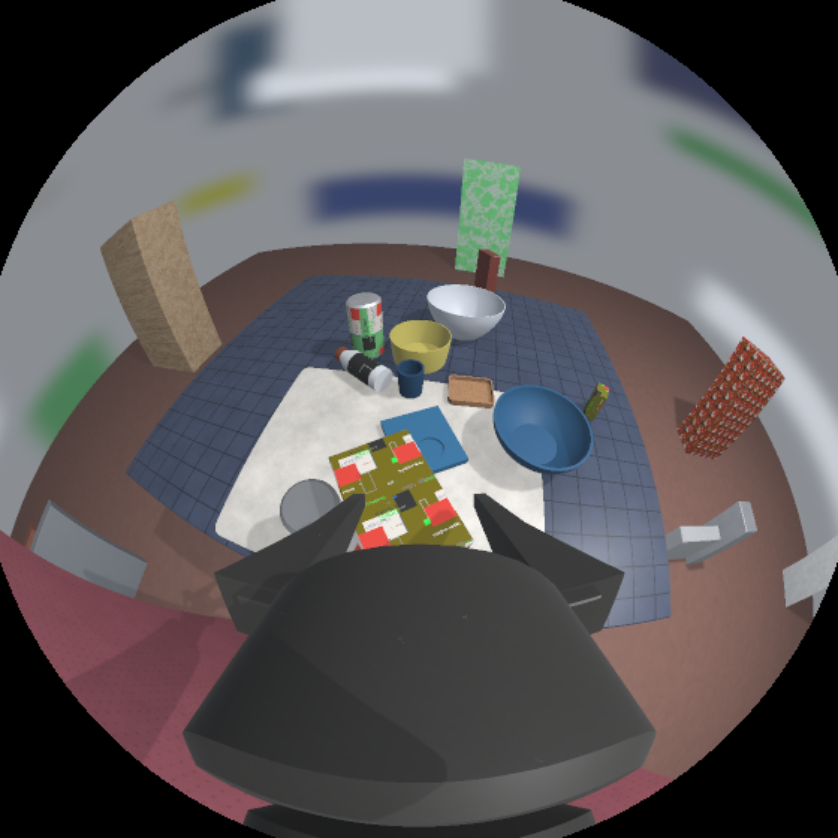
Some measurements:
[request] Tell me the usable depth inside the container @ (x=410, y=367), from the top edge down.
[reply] 4.7 centimetres
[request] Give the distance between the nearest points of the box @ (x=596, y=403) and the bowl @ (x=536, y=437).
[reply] 6.1 centimetres
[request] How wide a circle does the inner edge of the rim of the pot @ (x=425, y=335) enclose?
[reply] 11.3 centimetres
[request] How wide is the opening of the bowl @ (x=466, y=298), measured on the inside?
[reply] 17.0 centimetres
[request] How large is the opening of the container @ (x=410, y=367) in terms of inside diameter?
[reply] 3.7 centimetres
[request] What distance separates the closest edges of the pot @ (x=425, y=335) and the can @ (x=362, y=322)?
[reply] 1.7 centimetres
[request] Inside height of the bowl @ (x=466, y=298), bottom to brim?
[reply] 8.0 centimetres
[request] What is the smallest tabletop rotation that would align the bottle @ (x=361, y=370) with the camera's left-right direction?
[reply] 41 degrees
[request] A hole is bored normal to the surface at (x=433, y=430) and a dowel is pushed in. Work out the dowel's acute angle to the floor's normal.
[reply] 1 degree
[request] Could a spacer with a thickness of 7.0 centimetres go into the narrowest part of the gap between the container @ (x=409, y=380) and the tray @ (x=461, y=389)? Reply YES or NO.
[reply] NO
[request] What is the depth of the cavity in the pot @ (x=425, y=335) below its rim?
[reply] 5.2 centimetres
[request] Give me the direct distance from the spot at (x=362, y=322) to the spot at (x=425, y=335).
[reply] 15.1 centimetres
